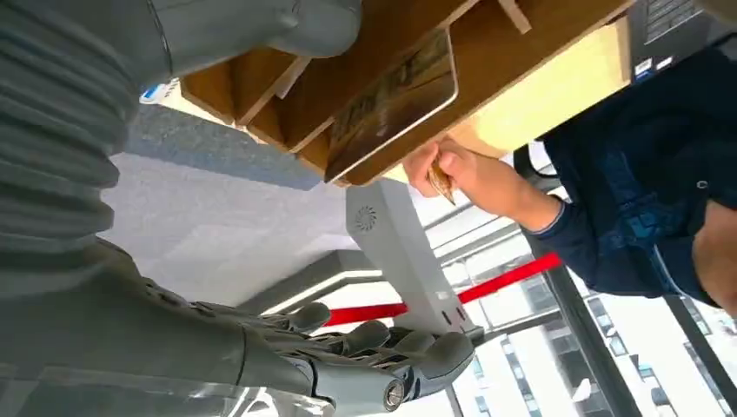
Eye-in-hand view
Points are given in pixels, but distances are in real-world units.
Based on this photo, what's the distance between the spot at pixel (293, 301) and the spot at pixel (328, 65)?
Answer:
Around 273.5 cm.
Does the spot at pixel (424, 281) fall at a range of less than 70 cm from the camera? (Y/N)
Answer:
N.
When you look at this photo, can you tell me which of the two, the spot at pixel (293, 301) or the spot at pixel (391, 26), is positioned farther away from the camera that took it?
Answer:
It's the spot at pixel (293, 301).
Is the camera more than 300 cm away from the spot at pixel (358, 222)? (Y/N)
Answer:
N.
Straight-line distance, the spot at pixel (497, 39) to the spot at pixel (360, 180)?
Answer:
About 7.8 cm, straight-line.
